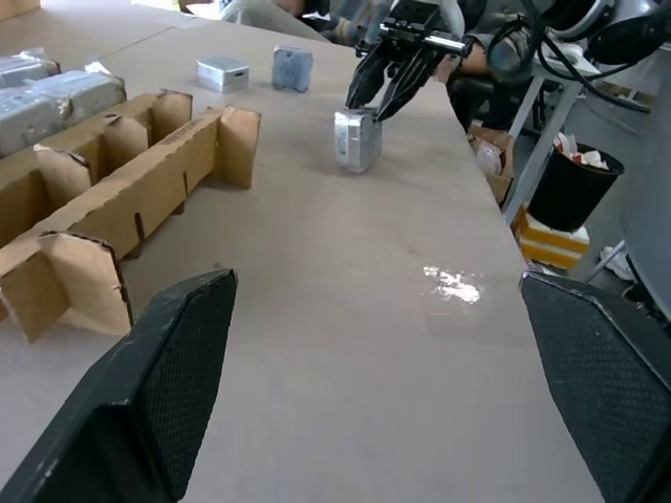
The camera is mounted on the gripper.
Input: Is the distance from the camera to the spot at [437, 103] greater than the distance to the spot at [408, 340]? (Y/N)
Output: Y.
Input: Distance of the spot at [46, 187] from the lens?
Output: 7.6 inches.
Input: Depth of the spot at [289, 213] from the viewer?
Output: 10.7 inches.
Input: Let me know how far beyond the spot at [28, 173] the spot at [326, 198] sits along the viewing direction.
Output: 4.5 inches.
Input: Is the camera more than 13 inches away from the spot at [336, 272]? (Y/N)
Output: N.
